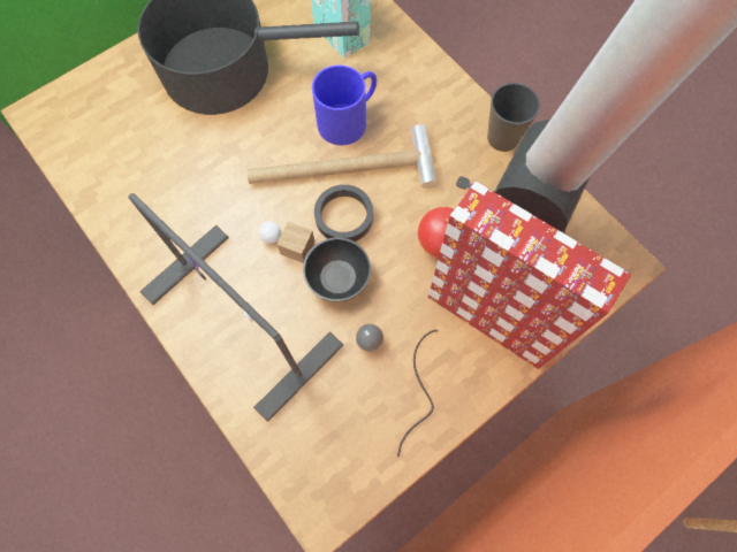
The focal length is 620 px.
<question>Quick one: depth of the box at (x=521, y=277)?</question>
<answer>~713 mm</answer>
<question>How far off is the ball at (x=270, y=232) from whoever took this picture?</question>
<answer>~978 mm</answer>
<question>am i right that pixel (x=273, y=503) is further from camera than pixel (x=37, y=74)</question>
<answer>No</answer>
<question>How far does the camera sit from pixel (x=425, y=155)?</question>
<answer>~1034 mm</answer>
<question>is pixel (x=149, y=257) nearer to camera compared to pixel (x=503, y=177)</question>
<answer>No</answer>
<question>The box at (x=521, y=277) from pixel (x=435, y=229), distance?</question>
<answer>~246 mm</answer>
<question>How far is pixel (x=450, y=209) from where the picture was taken?</question>
<answer>~952 mm</answer>
